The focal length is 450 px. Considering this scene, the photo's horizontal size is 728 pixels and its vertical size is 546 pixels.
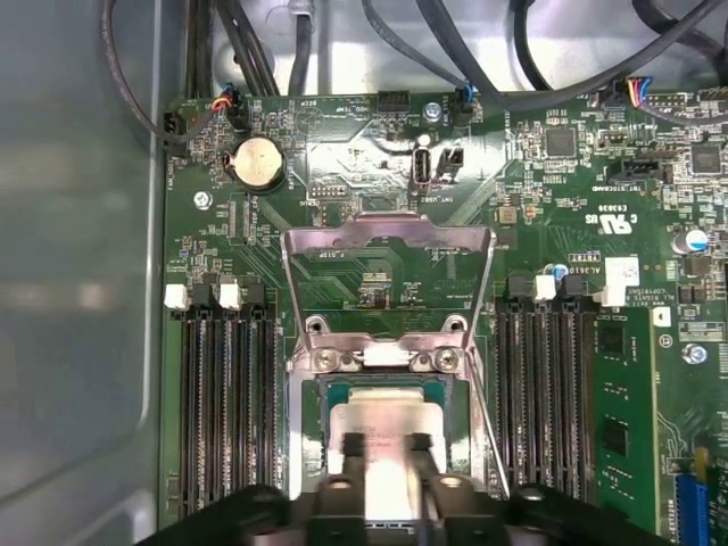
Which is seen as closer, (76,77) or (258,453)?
(76,77)

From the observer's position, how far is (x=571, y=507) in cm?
9.5

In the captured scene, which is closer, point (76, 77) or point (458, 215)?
point (76, 77)

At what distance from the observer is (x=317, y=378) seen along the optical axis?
0.17 meters

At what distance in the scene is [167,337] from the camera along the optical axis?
17.8 cm

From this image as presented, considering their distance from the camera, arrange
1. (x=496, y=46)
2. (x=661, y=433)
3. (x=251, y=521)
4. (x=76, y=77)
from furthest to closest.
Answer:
1. (x=496, y=46)
2. (x=661, y=433)
3. (x=76, y=77)
4. (x=251, y=521)

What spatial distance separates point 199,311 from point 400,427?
3.39 inches

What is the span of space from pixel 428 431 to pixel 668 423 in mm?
96

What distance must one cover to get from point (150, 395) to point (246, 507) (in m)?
0.10

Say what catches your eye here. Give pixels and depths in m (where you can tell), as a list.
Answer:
- thin locking lever (489, 421): 0.173 m
- cpu cover (387, 233)

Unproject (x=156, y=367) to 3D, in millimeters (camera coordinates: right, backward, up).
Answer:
(-81, -177, -35)

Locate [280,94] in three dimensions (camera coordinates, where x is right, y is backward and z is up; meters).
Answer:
(-0.034, -0.188, 0.076)

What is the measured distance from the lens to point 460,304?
0.586ft

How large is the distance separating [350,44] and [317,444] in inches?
6.77

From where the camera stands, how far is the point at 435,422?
0.16 metres

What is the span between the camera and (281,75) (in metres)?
0.20

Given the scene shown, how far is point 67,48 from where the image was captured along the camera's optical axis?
0.13m

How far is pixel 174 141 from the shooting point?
17.1 cm
